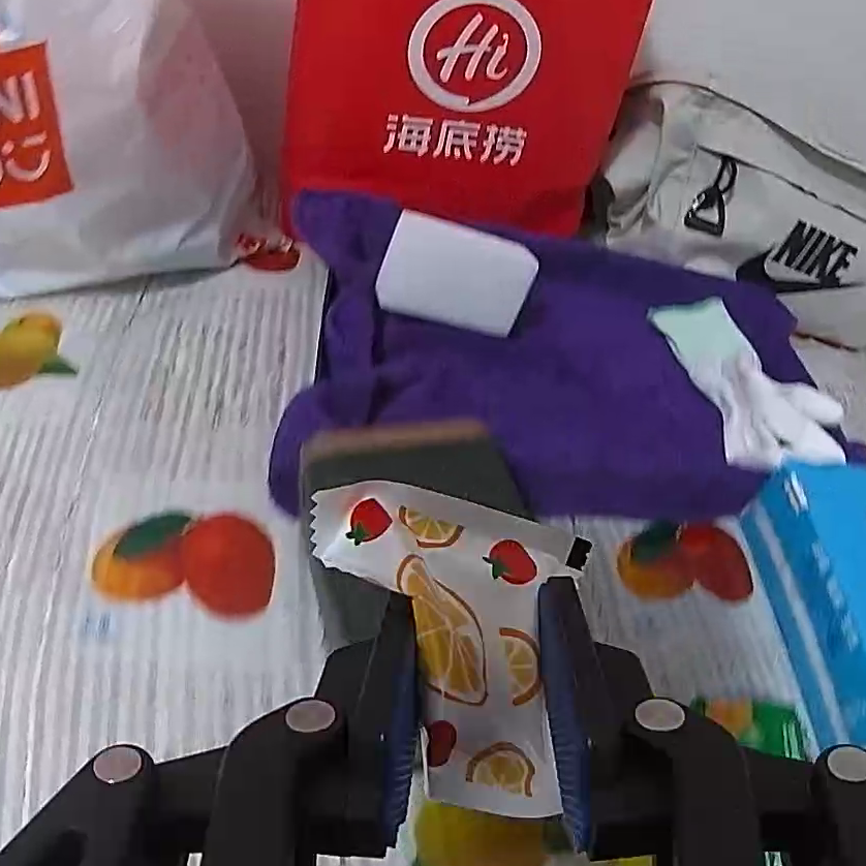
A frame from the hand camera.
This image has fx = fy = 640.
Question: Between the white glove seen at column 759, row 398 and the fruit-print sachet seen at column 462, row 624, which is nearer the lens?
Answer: the fruit-print sachet

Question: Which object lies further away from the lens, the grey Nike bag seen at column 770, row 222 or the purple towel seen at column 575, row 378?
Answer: the grey Nike bag

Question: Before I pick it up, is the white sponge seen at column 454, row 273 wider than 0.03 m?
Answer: yes

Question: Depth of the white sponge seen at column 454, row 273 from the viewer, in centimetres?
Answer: 34.7 cm

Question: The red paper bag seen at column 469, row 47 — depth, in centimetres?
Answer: 34.7 cm

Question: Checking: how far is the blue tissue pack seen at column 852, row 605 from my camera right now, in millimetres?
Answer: 252 mm

